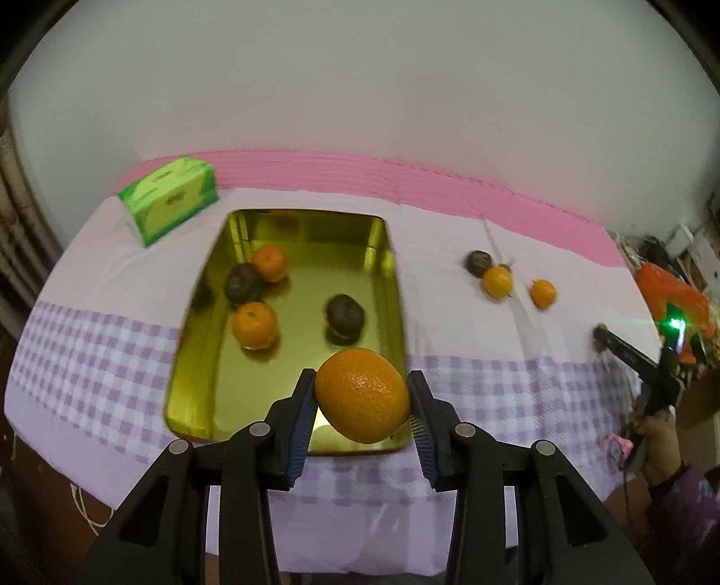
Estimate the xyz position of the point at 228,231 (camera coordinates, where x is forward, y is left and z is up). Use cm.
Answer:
(26.6, 14.2, 7.9)

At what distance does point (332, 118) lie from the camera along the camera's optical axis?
40.9 cm

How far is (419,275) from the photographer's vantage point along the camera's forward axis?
0.32 meters

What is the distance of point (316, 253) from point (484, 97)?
412mm

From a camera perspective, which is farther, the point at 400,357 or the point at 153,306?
the point at 153,306

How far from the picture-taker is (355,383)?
0.10 m

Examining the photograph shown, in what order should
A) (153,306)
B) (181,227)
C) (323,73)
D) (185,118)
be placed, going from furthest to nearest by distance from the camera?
(185,118) > (323,73) > (181,227) > (153,306)

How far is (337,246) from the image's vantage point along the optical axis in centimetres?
32.0

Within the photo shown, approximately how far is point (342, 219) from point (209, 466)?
0.883ft

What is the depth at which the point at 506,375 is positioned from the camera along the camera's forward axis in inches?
10.07

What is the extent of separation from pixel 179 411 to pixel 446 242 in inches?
14.19

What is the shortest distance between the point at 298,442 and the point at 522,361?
0.906 ft

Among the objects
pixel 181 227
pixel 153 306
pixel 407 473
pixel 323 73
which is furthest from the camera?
pixel 323 73

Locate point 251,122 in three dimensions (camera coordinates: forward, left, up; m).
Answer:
(0.402, 0.204, 0.338)

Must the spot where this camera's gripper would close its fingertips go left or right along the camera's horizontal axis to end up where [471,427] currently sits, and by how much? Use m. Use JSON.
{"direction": "right", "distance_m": 0.034}

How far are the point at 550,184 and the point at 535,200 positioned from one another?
0.181 feet

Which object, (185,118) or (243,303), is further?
(185,118)

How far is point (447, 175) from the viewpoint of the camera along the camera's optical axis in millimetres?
485

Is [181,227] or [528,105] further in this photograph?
[528,105]

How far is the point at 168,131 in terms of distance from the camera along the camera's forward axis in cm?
38.0

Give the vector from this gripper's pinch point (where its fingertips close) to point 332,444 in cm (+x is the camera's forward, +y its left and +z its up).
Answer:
(6.7, 2.3, -7.5)

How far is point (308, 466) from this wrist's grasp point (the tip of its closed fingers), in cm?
11.3

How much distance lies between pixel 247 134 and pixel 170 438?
50.6 cm

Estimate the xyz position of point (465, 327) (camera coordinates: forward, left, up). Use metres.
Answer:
(0.283, -0.113, -0.025)

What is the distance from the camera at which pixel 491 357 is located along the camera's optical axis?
0.873 ft

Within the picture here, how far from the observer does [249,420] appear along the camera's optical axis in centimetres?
19.7

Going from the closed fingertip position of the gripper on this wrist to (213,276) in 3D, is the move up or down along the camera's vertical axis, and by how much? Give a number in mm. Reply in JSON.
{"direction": "up", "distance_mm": 62}
